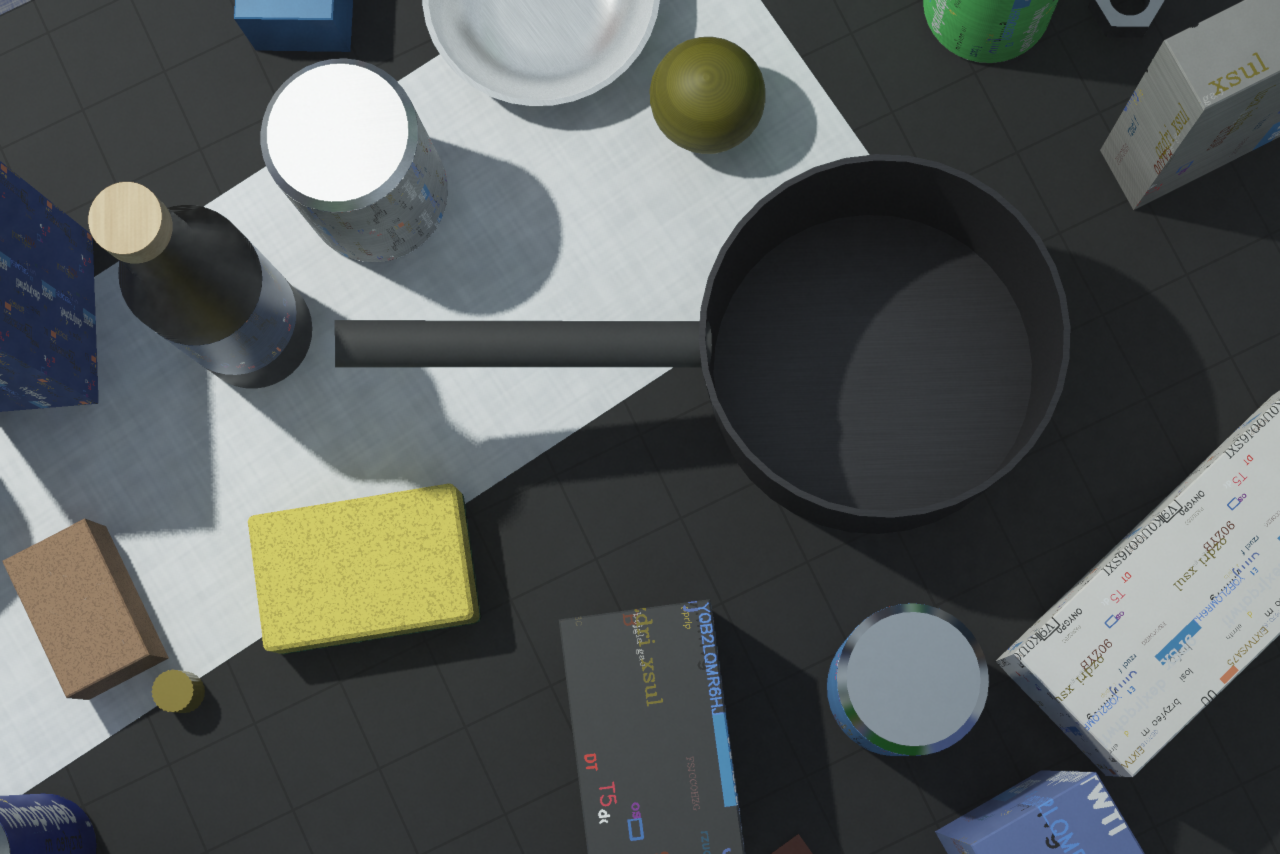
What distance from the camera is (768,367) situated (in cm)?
107.4

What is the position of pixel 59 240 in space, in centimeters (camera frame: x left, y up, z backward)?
(28.4, 9.1, -104.7)

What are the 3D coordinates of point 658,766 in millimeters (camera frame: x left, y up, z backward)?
(-8, -155, -976)

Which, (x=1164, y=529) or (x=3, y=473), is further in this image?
(x=3, y=473)

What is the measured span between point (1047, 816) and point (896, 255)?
0.322 metres

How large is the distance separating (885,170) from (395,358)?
0.247 m

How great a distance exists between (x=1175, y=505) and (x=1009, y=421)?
0.109 meters

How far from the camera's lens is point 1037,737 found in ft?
3.424

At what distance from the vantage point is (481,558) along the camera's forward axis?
107.0 cm

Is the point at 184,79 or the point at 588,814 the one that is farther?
the point at 184,79

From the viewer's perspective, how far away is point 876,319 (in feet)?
3.526

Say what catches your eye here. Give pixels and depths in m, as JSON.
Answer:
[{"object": "sponge", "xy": [363, 569], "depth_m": 1.037}, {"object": "cap", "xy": [178, 691], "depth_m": 1.044}]

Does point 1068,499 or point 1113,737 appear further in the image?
point 1068,499

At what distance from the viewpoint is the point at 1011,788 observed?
1033mm

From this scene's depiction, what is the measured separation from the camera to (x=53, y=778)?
3.490ft

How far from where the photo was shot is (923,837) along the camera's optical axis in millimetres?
1039

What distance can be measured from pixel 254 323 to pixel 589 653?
0.217 metres

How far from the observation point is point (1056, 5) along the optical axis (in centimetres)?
110.0
